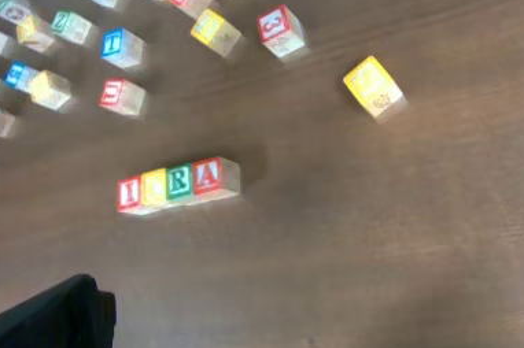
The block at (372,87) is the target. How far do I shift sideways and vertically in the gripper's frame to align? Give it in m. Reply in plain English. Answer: To line the gripper up with the block at (372,87) in its own frame, it should move 0.04 m right and 0.03 m down.
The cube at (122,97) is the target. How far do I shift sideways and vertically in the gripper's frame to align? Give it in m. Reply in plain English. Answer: The alignment correction needed for the cube at (122,97) in the gripper frame is 0.21 m left and 0.08 m down.
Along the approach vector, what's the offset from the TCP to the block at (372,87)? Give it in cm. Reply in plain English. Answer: Counting only the direction the gripper points, the block at (372,87) is ahead of the jaw tips by 26 cm.
